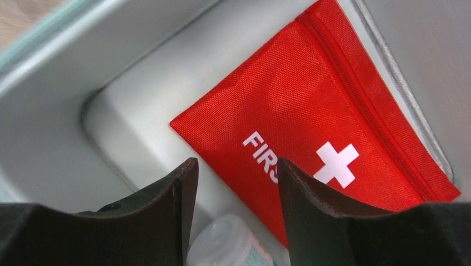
<question>Looking at this frame, how far are the fingertips from the white bottle at x=226, y=246 (centimetres)?</question>
<answer>5.6 cm</answer>
<question>Which side would I find the red pouch at x=303, y=106 on relative to my fingers, left or right?</question>
<answer>Right</answer>
<question>Can you tell how far the red pouch at x=303, y=106 is from the camera (centimetres)?</question>
<answer>16.3 cm</answer>
